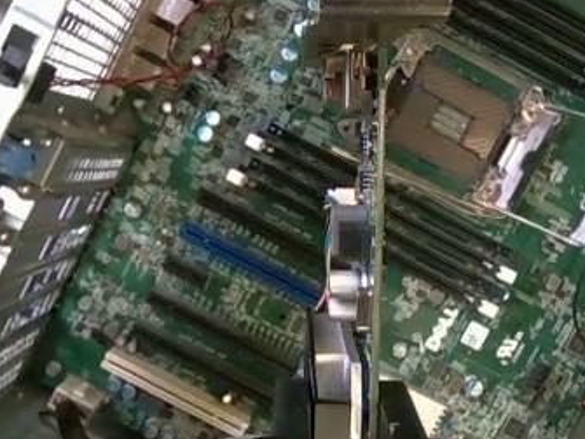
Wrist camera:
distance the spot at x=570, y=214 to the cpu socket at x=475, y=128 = 68 millimetres
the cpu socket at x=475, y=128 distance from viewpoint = 363 millimetres
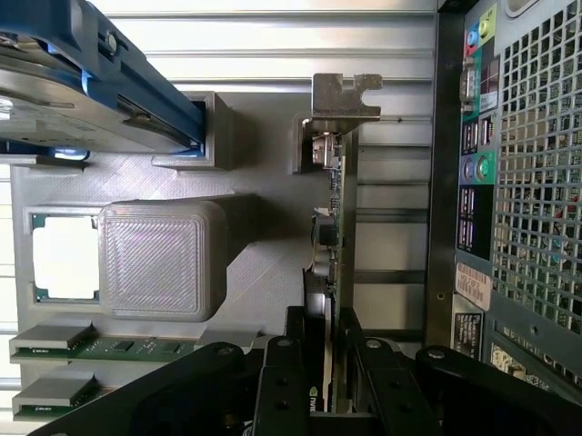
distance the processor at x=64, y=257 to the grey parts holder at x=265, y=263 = 121 millimetres
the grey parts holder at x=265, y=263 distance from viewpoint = 226 millimetres
